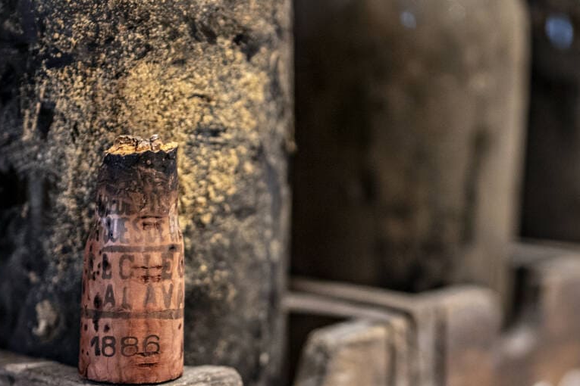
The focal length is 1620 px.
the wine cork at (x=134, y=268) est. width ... 0.021 metres
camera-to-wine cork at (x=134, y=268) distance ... 0.330 metres
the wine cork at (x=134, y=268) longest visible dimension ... 0.050 metres
